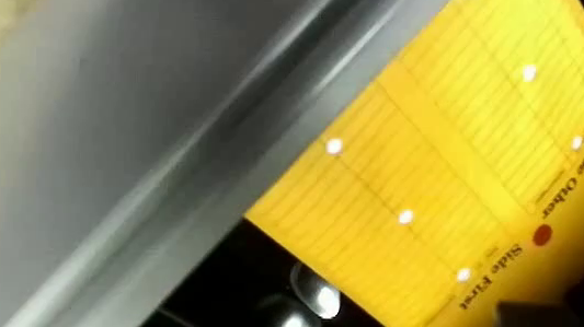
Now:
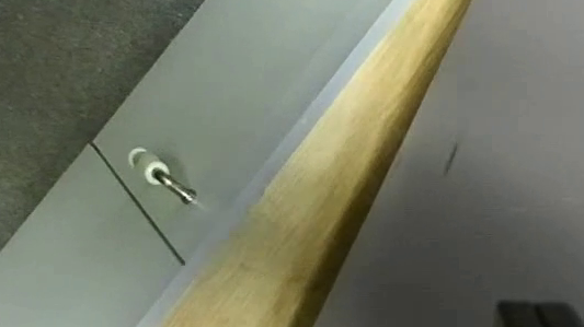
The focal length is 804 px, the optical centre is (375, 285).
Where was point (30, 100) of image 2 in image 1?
out of view
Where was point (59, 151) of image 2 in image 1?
out of view
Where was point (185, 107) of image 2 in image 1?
out of view
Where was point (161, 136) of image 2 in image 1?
out of view
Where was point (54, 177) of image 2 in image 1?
out of view
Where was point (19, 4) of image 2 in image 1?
out of view
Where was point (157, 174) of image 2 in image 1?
out of view
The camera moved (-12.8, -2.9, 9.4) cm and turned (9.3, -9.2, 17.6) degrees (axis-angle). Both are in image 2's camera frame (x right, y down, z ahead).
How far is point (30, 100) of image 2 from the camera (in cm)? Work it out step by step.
Same point in image 1: out of view, so can't triangulate
Depth ≈ 117.3 cm
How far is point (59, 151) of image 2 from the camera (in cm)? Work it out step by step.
Same point in image 1: out of view, so can't triangulate
Depth ≈ 120.5 cm
